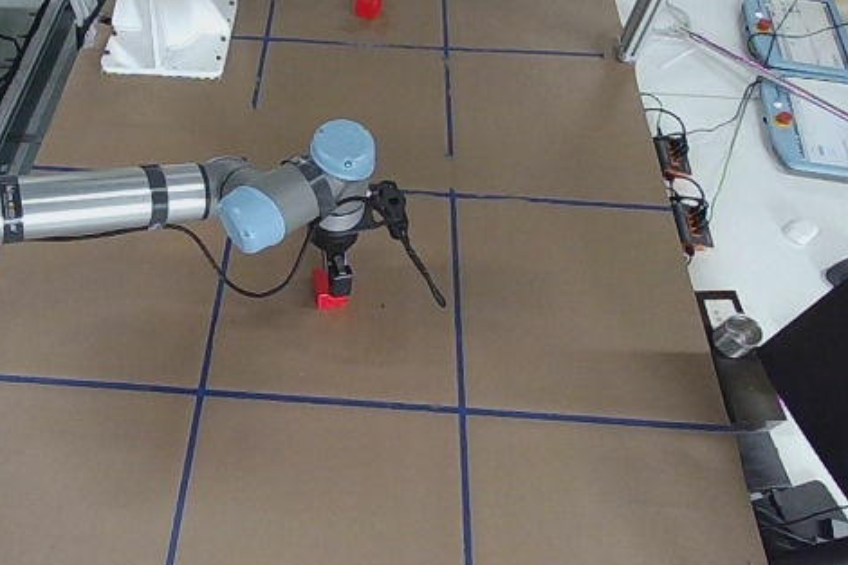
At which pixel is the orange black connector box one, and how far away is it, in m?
(672, 148), 1.387 m
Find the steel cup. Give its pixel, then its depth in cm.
(737, 336), 108.5 cm
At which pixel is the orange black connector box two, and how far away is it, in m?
(690, 212), 1.297 m
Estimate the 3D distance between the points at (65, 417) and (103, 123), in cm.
59.2
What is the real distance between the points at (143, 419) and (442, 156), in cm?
71.6
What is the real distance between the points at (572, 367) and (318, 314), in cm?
41.1
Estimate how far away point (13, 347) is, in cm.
106.5
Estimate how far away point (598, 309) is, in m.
1.105
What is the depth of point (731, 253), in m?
1.289
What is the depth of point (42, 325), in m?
1.088
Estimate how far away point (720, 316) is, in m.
1.129
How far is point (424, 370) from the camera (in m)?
1.043
